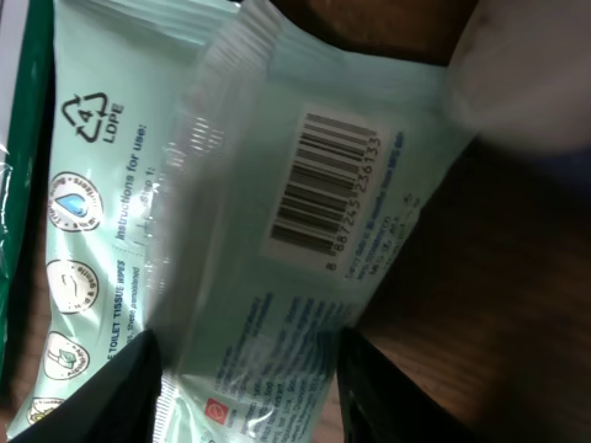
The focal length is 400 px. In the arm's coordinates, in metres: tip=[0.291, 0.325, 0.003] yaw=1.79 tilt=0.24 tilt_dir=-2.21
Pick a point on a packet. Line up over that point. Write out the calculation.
Packet: pixel (314, 149)
Spot straight below the gripper: (240, 366)
Offset right in the image ~ 0.014 m
Offset up in the image ~ 0.051 m
Image right, in the arm's axes = (cos(yaw), sin(yaw)) = (cos(1.79), sin(1.79)) = (-0.217, 0.976)
Image up, in the arm's axes = (-sin(yaw), cos(yaw)) = (-0.976, -0.217)
Move = offset right * image right + offset up * image up = 0.014 * (-0.217, 0.976) + 0.051 * (-0.976, -0.217) = (-0.053, 0.003) m
Target = tip + move = (0.291, 0.325) + (-0.053, 0.003) = (0.238, 0.328) m
Length of the move = sqrt((-0.053)**2 + 0.003**2) = 0.053 m
Lined up before moving (within 0.02 m)? 0.053 >= 0.02, so no
